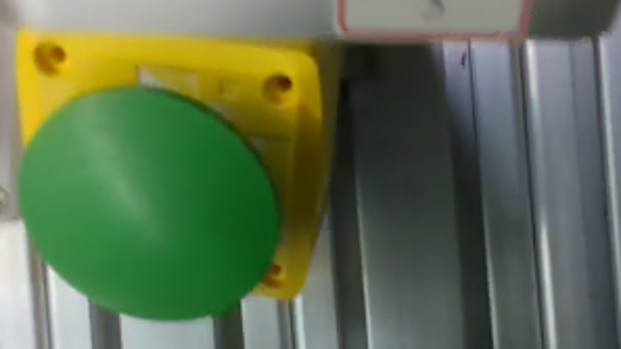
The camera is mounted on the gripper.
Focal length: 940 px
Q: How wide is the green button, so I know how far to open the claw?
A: 0.058 m
